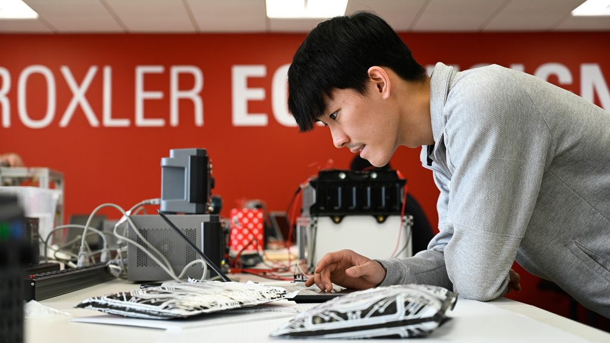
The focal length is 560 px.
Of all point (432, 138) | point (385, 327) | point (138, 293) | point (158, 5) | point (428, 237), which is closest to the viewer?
point (385, 327)

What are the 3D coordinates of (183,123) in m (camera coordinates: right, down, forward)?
(-1.01, -0.40, 4.64)

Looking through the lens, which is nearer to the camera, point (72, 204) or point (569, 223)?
point (569, 223)

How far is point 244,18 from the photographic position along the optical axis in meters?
4.36

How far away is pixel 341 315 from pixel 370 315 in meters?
0.03

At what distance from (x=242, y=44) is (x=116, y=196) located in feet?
5.39

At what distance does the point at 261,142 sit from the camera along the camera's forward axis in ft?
15.3

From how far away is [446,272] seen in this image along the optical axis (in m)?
1.19

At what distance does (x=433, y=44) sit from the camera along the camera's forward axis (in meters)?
4.70

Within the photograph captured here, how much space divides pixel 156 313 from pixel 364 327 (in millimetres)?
285

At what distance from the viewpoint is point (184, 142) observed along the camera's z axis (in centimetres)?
464

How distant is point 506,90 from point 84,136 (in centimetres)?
424

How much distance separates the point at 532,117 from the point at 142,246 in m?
0.97

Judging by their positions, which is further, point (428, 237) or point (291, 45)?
point (291, 45)

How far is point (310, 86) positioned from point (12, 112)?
4.25m

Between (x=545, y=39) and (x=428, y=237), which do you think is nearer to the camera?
(x=428, y=237)

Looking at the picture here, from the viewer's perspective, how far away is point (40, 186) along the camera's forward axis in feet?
7.97

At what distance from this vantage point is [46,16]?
4289mm

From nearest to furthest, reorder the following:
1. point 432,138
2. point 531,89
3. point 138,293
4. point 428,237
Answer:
point 138,293, point 531,89, point 432,138, point 428,237

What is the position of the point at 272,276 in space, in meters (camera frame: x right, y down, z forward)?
(-0.09, 0.31, 1.63)

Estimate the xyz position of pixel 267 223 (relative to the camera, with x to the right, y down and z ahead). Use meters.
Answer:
(-0.27, 0.37, 3.92)

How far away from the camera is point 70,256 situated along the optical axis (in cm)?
174

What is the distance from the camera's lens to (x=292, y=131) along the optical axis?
4680mm
